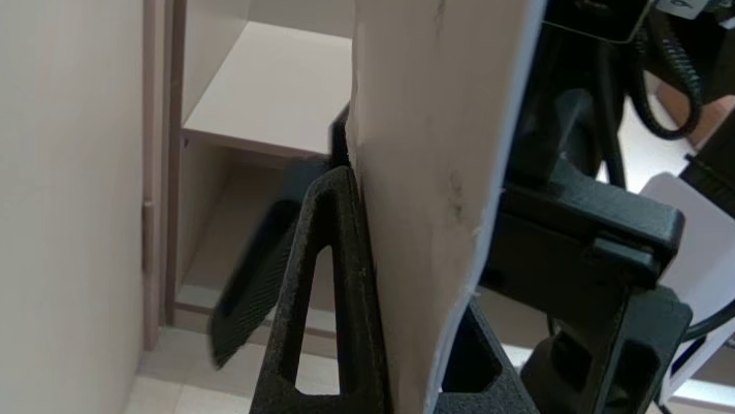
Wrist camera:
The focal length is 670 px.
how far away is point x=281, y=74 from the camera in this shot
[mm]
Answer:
1226 mm.
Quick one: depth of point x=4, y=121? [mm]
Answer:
464 mm.
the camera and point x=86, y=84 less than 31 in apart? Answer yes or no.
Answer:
Yes.
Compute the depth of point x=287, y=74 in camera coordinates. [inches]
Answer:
48.5 in.
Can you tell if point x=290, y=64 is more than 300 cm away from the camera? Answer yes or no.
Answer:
No.
